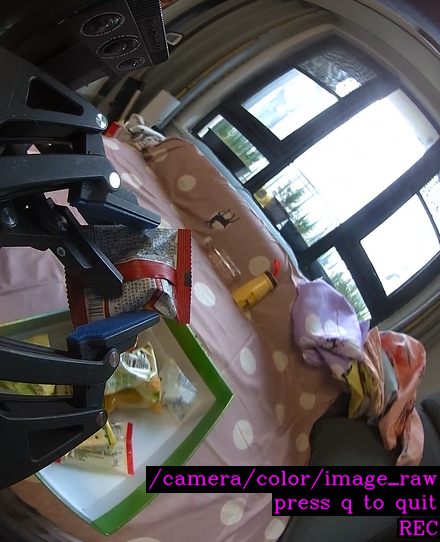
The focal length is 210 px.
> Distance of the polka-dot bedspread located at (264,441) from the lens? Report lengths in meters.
0.350
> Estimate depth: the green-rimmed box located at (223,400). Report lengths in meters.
0.269
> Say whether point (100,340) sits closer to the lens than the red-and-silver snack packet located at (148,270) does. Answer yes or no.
yes
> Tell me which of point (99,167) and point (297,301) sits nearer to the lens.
point (99,167)
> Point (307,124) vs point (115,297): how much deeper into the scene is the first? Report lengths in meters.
0.921
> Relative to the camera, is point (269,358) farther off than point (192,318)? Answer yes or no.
yes
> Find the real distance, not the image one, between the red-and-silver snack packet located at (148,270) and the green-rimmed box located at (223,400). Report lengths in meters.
0.252
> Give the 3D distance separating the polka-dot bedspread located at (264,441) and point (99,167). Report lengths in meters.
0.529
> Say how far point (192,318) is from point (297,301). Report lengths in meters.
0.351
